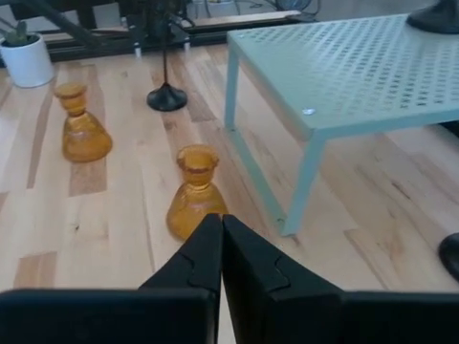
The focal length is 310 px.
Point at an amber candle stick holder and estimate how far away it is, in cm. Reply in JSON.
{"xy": [86, 138], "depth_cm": 40.9}
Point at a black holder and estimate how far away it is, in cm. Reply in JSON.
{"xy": [441, 18], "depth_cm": 35.7}
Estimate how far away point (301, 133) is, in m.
0.241
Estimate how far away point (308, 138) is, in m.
0.236
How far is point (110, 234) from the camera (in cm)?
33.0
